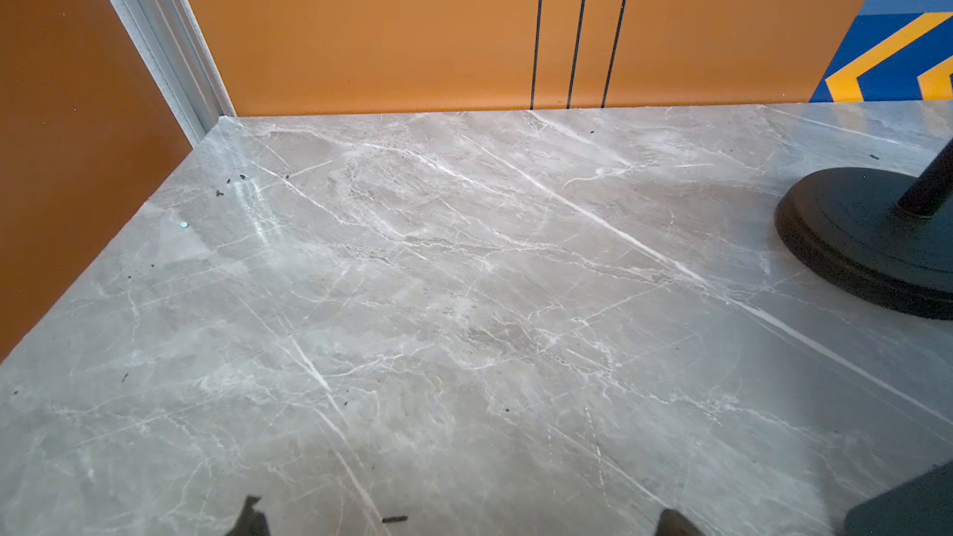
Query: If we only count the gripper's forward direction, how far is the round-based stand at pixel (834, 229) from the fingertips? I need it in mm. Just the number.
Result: 159
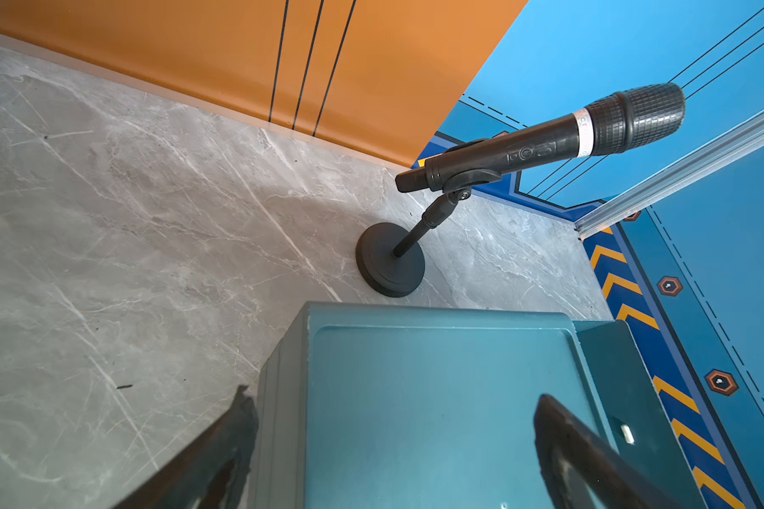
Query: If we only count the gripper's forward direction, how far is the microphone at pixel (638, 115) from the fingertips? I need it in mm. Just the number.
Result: 173
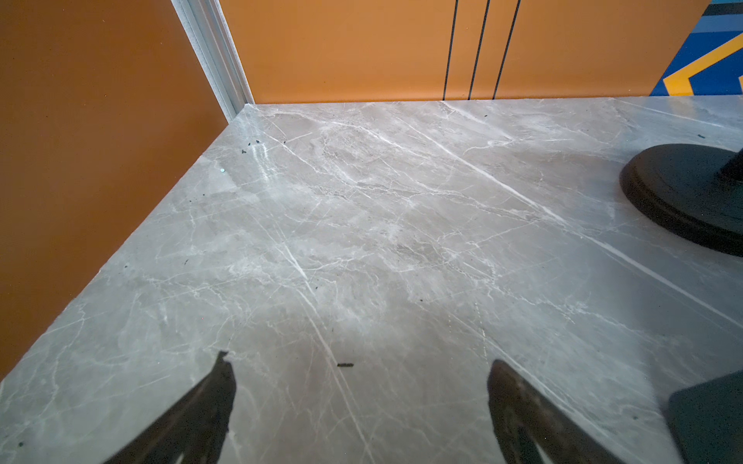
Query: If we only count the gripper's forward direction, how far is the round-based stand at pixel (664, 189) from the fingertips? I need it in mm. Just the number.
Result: 134
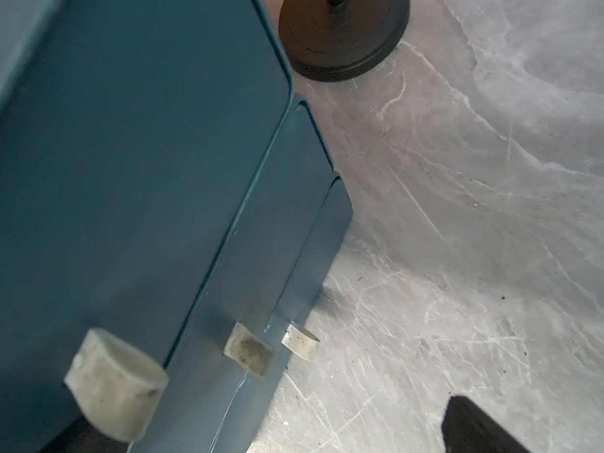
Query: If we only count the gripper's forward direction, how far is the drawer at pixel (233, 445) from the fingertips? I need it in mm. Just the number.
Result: 65
